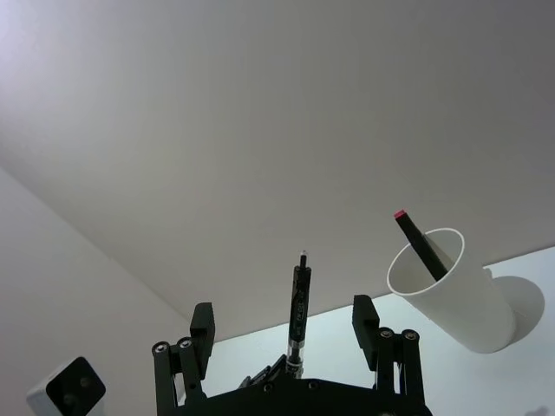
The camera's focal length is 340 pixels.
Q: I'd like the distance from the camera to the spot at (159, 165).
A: ~57.1 cm.
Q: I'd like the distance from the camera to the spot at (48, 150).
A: ~68.5 cm.
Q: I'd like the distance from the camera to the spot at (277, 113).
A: ~42.0 cm.
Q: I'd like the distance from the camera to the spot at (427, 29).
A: ~30.0 cm.
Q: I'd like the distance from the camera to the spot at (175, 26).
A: ~39.9 cm.
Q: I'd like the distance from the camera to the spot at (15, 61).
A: ~55.1 cm.
